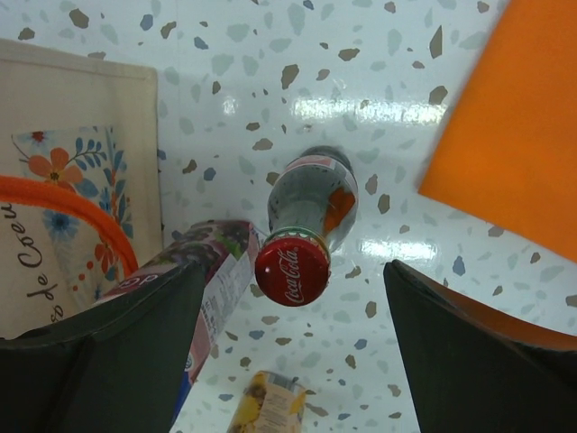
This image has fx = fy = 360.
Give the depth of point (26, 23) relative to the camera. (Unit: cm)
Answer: 35.7 cm
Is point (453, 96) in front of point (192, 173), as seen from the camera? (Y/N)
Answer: Y
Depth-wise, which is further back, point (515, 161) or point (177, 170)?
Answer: point (177, 170)
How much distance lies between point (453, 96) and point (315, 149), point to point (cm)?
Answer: 13.7 cm
